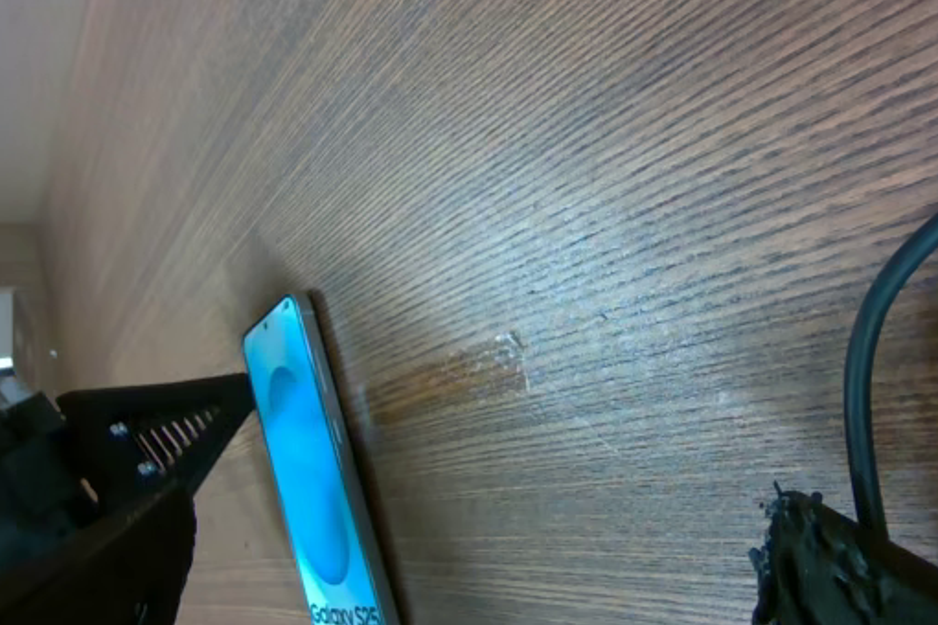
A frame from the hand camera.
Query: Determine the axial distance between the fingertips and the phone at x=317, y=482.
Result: 0.118 m.
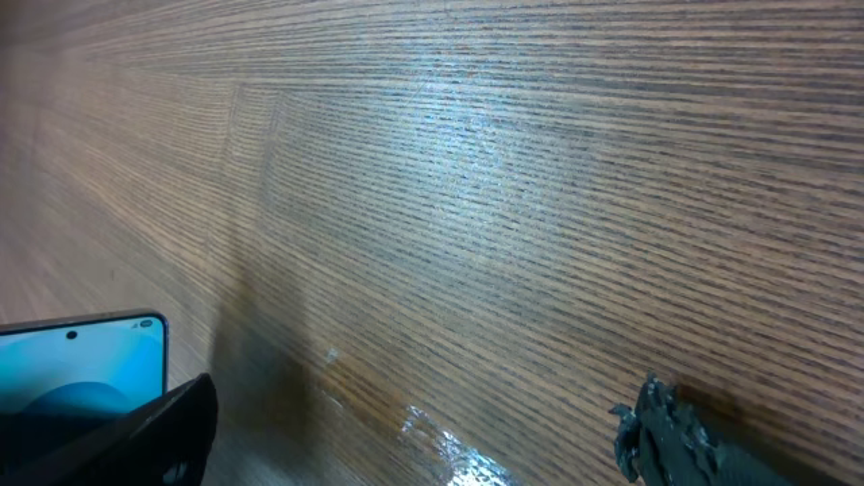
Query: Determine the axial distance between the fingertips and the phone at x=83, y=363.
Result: 0.044 m.
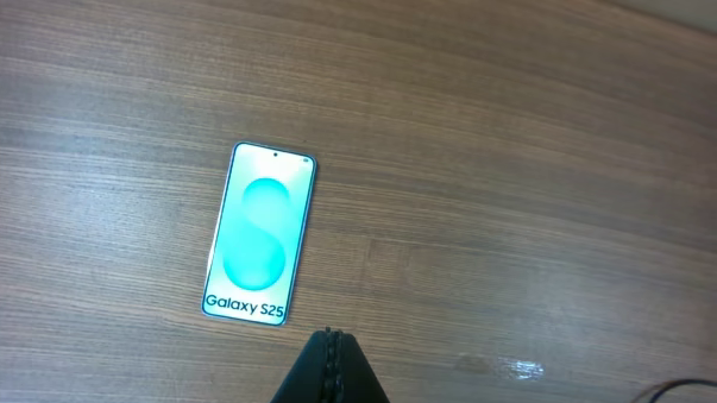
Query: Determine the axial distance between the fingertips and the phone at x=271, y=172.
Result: 0.237 m.
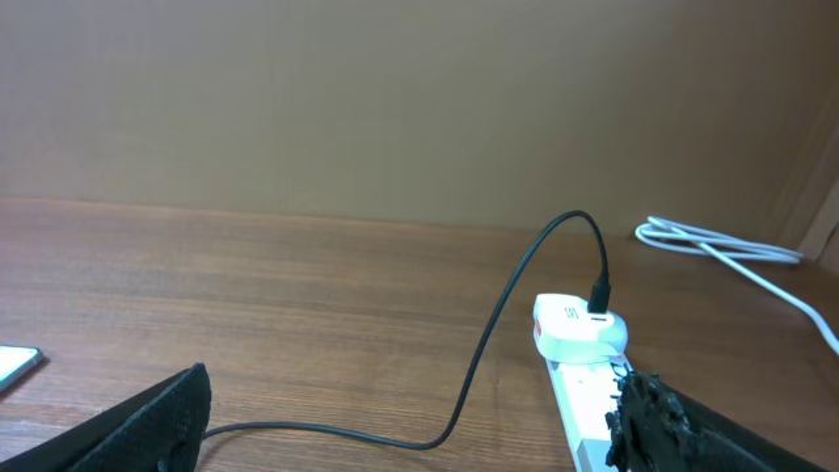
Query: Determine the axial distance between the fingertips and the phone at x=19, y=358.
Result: 0.188 m.
